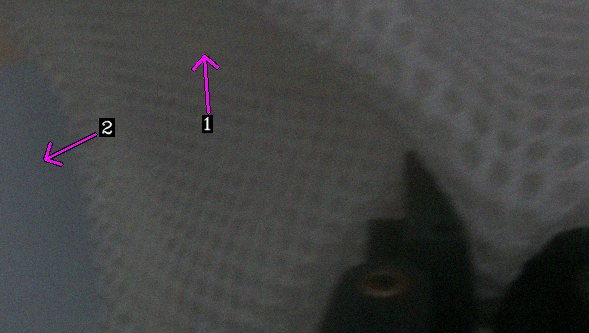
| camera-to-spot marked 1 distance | 147 mm |
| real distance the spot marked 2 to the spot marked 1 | 125 mm |
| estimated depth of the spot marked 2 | 248 mm |
